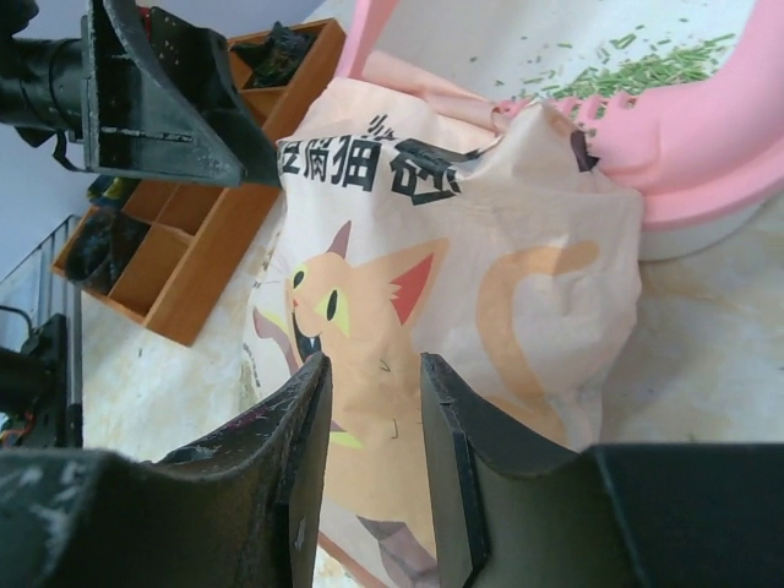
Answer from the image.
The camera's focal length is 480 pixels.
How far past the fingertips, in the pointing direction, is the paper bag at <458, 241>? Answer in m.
0.04 metres
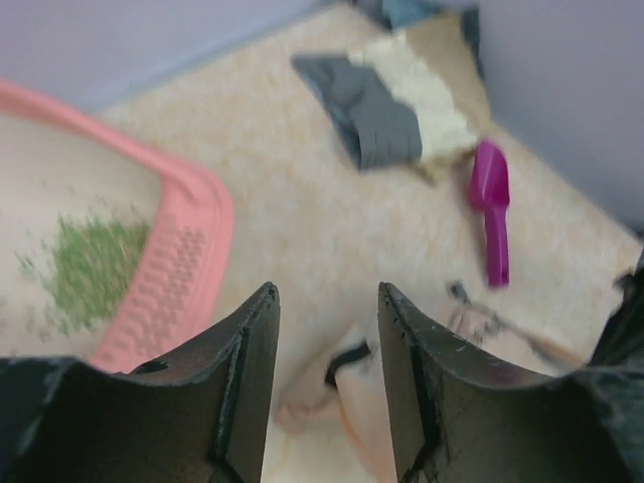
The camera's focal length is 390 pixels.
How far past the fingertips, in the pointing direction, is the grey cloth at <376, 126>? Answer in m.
0.39 metres
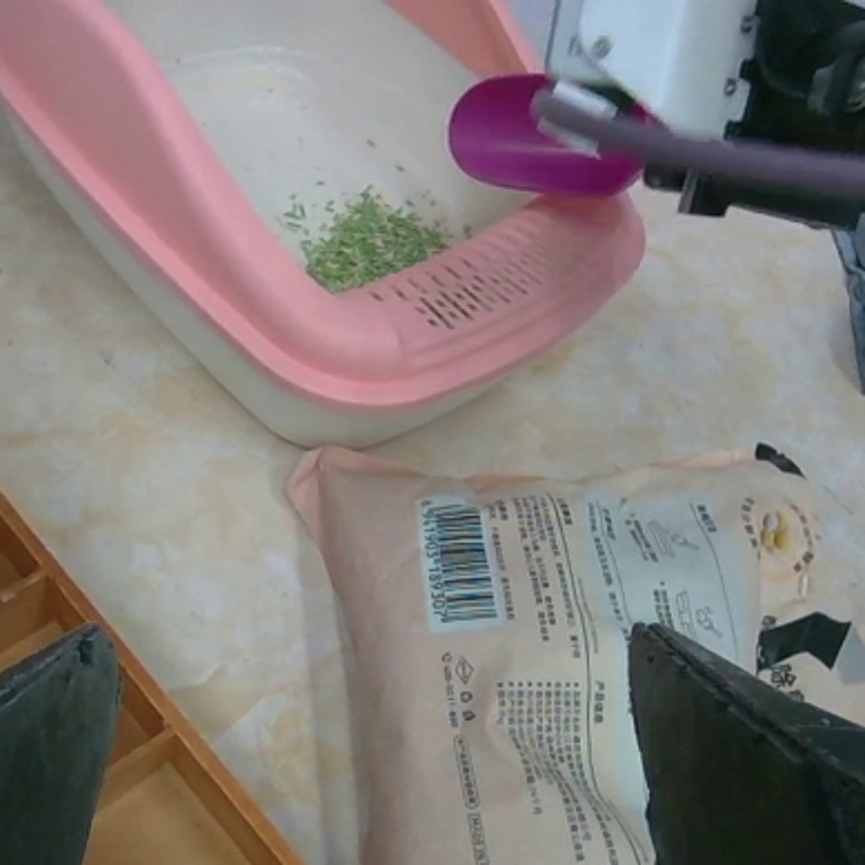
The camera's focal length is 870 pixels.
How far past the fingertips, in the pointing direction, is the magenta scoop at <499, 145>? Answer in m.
0.37 metres
